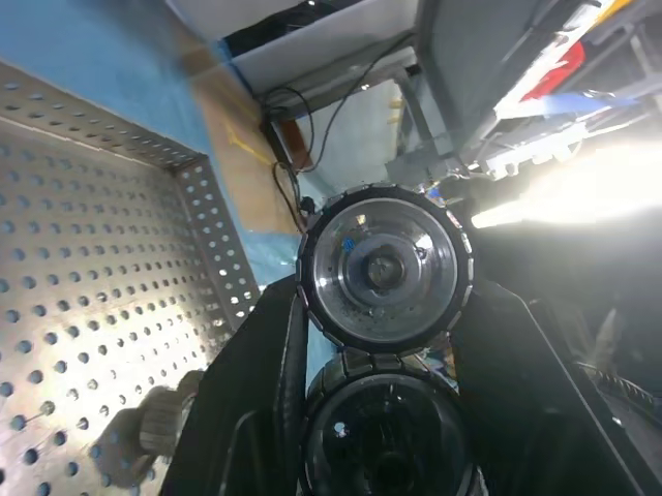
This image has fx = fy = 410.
Could you work out the distance between point x=322, y=391 and the metal roller at x=384, y=267?
a) 8 cm
b) 3 cm
c) 5 cm
b
Tell me if point x=118, y=474 is farther away than point x=416, y=371.
a) Yes
b) No
a
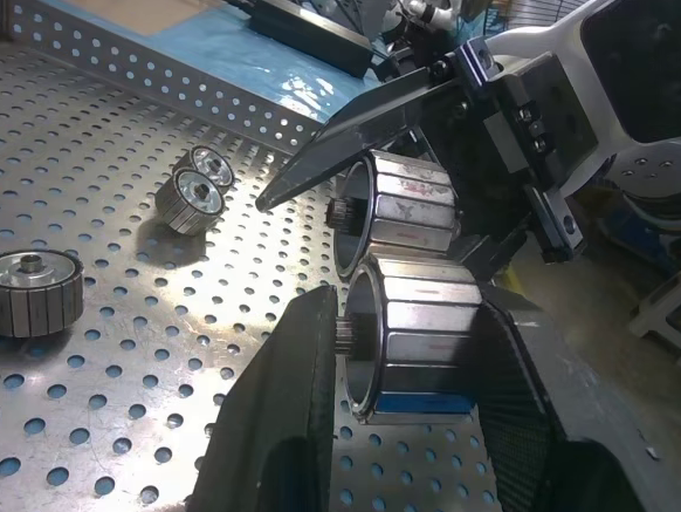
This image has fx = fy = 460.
Could you work out the distance between point x=403, y=394 and the metal roller at x=418, y=340 in centimetres? A rough figure will do.
1 cm.
Tell me if point x=668, y=191 is farther away than the metal roller at x=418, y=340.
a) No
b) Yes
b
